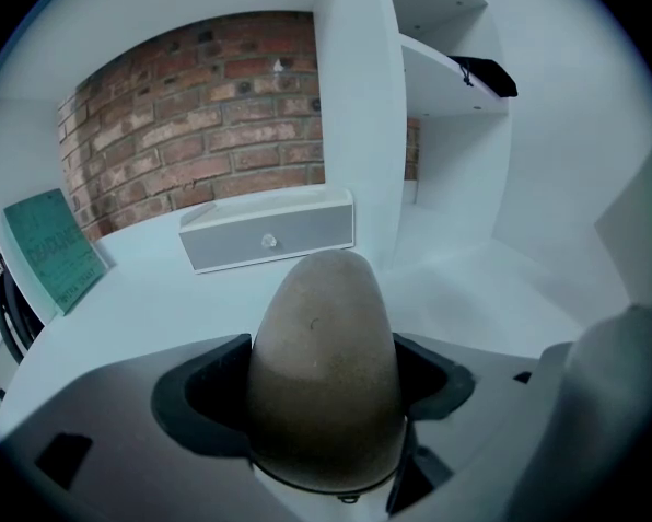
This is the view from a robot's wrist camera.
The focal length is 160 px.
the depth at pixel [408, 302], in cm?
Roughly 15.0 centimeters.
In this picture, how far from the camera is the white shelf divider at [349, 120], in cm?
Roughly 18.1 centimeters.
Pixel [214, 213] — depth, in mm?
Roughly 214 millimeters.
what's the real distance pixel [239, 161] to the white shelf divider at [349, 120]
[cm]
Roughly 28.1 centimeters.
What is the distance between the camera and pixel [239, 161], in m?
Roughly 0.323 meters.
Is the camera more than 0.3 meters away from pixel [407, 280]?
Nope.
